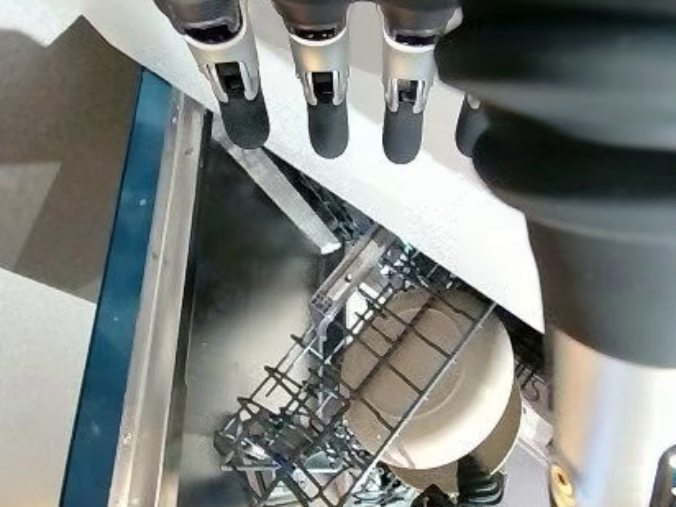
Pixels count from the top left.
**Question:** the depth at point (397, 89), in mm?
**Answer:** 148 millimetres.

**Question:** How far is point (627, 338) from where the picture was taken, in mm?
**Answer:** 88 millimetres.

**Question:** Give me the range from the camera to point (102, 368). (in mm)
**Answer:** 428 millimetres.

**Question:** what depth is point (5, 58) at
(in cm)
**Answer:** 60.6 centimetres.

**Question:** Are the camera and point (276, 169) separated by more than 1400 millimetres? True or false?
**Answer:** False.

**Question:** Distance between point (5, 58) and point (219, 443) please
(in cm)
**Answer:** 49.6 centimetres.

